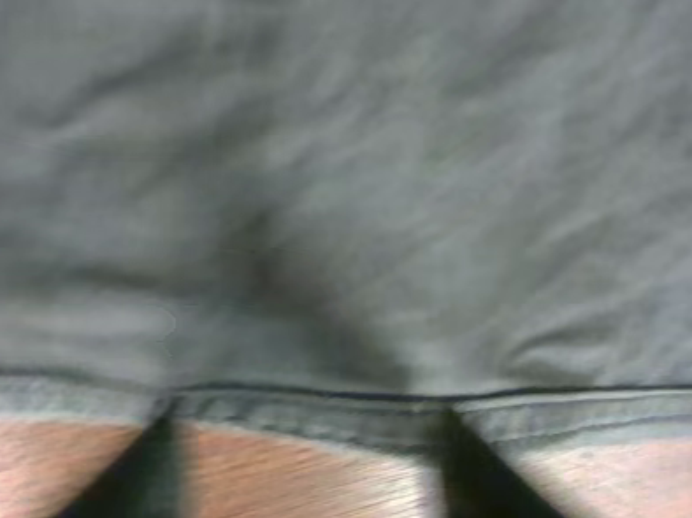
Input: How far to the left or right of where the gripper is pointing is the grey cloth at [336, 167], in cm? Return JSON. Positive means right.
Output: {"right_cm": 0.5}
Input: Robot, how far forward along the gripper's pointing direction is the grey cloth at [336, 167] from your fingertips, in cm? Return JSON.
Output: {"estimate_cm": 1.8}
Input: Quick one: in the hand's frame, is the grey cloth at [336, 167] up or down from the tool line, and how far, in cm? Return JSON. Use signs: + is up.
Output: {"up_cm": 4.0}
